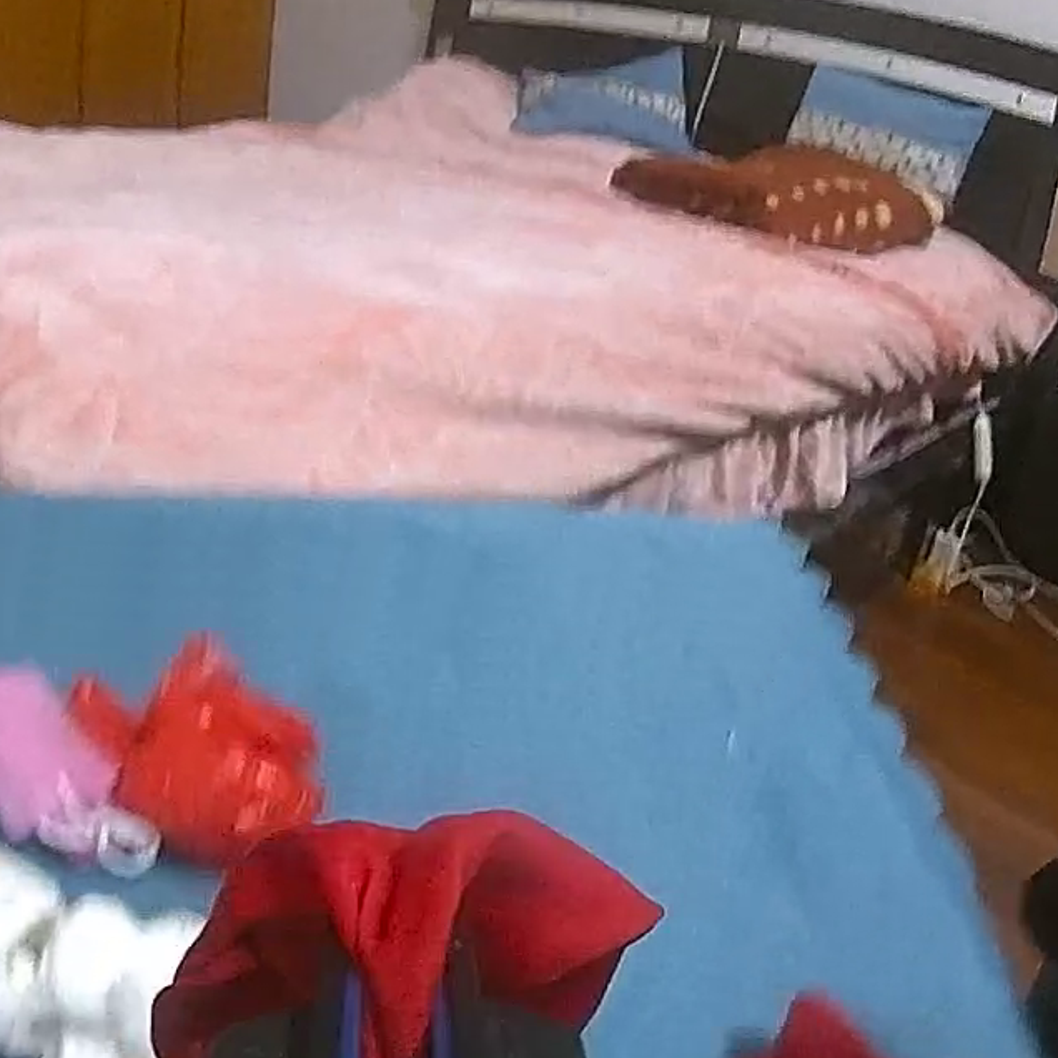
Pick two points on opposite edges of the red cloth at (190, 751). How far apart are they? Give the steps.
Actual size ≈ 5.6 cm
Opposite edges: (113, 790), (283, 705)
Size in the image = √((283 − 113)² + (790 − 705)²) = 190 px
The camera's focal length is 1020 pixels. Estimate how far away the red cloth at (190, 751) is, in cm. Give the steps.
Depth = focal length × actual size / size in the image = 1020 × 5.6 / 190 = 30.1 cm
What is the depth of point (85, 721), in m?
0.309
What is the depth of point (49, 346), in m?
0.603
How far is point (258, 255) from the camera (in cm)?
74.9
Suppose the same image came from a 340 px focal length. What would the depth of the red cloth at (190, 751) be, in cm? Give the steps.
Depth = focal length × actual size / size in the image = 340 × 5.6 / 190 = 10.0 cm
